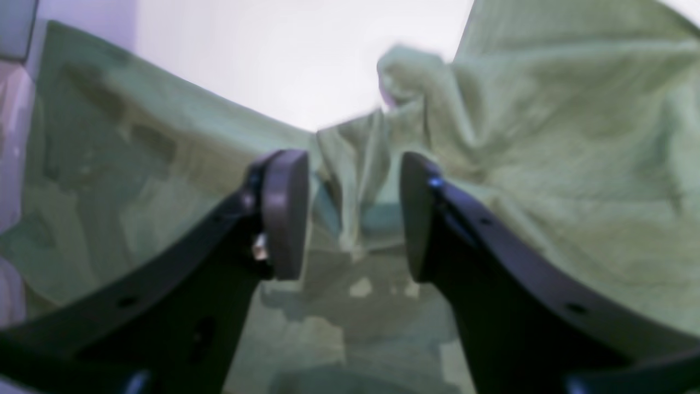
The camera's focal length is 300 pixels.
In camera coordinates, the spot at x=89, y=23 has a depth of 28cm.
From the camera's viewpoint, the closer of the spot at x=261, y=93 and the spot at x=526, y=139 is the spot at x=526, y=139.
Looking through the camera, the spot at x=240, y=103 is about 24cm away.
The estimated depth of the spot at x=590, y=68 from the camera is 18cm.
